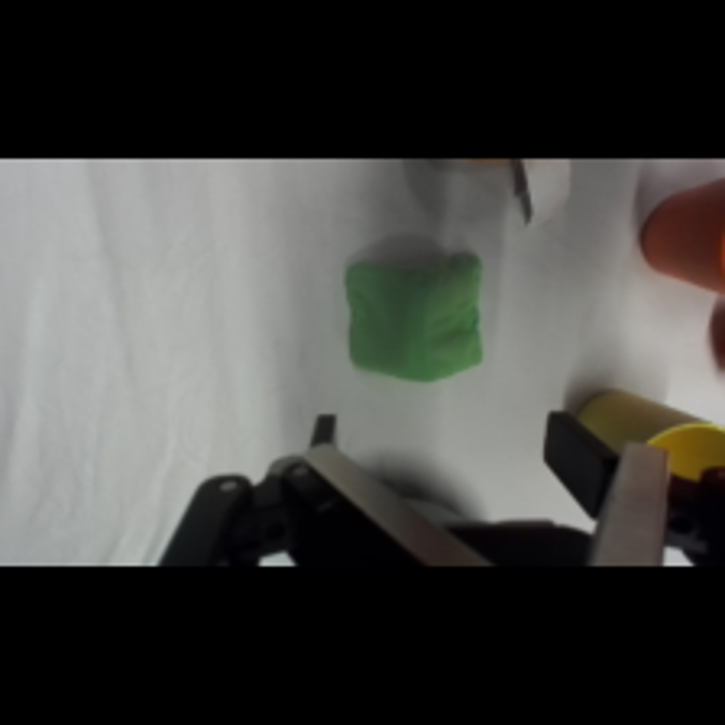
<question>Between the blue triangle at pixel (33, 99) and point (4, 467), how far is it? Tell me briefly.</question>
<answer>I don't see the blue triangle anywhere in the frame.</answer>
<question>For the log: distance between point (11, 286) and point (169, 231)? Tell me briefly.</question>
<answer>A string stretched from point (11, 286) to point (169, 231) would measure 130 millimeters.</answer>
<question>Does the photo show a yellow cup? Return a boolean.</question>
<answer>true</answer>
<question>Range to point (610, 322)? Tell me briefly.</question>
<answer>The distance between the lens and point (610, 322) is 293 millimeters.</answer>
